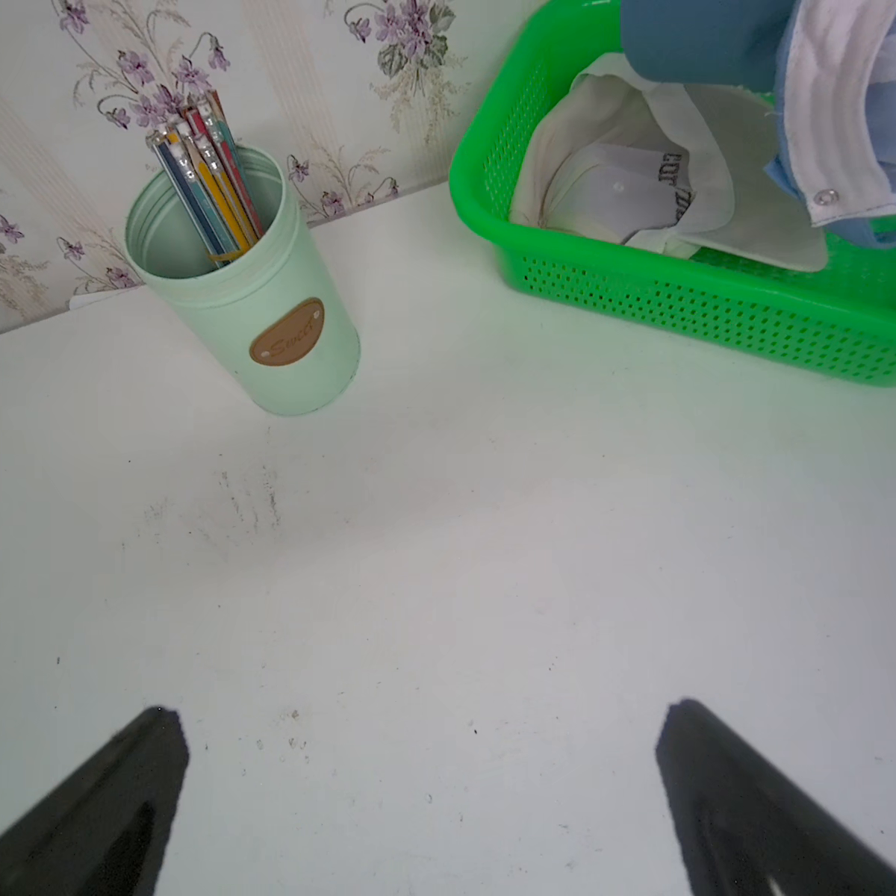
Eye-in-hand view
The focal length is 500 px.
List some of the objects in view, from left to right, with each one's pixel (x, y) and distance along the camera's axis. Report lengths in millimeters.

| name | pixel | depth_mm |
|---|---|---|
| pencil | [185, 157] | 288 |
| pencil | [208, 181] | 296 |
| pencil | [209, 168] | 293 |
| pencil | [219, 132] | 289 |
| mint green cup | [275, 317] | 317 |

